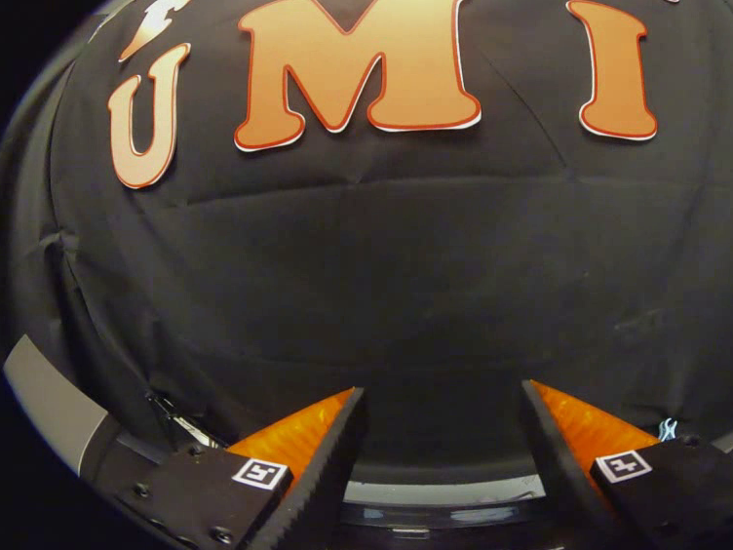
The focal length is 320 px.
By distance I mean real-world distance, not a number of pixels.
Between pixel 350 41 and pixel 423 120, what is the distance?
7.41 inches

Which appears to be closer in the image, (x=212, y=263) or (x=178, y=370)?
(x=212, y=263)

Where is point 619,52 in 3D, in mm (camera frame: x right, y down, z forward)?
(360, -411, 252)

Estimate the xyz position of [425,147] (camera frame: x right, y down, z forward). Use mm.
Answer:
(73, -199, 399)

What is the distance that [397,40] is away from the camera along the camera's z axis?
0.33 metres

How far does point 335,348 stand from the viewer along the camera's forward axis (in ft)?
1.94

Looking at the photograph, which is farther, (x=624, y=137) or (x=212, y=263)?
(x=212, y=263)

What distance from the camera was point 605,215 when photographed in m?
0.38

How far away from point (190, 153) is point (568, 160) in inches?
24.47

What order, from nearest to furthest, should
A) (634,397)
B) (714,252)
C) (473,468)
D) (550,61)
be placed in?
(550,61) → (714,252) → (634,397) → (473,468)

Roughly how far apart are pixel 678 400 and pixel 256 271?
3.748 ft

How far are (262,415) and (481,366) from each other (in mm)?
615

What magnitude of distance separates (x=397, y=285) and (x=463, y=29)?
1.524 ft

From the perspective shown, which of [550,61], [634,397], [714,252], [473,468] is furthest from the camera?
[473,468]

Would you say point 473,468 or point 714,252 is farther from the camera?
point 473,468

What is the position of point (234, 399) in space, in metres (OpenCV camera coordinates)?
(-0.385, 0.384, 0.771)

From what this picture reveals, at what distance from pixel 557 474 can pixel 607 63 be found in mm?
570

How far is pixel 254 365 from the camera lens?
2.194ft

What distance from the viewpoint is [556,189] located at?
0.38 m

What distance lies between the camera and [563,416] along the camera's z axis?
0.10 meters

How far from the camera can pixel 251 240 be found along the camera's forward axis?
518mm

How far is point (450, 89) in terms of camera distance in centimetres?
35.2

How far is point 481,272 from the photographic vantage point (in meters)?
0.47
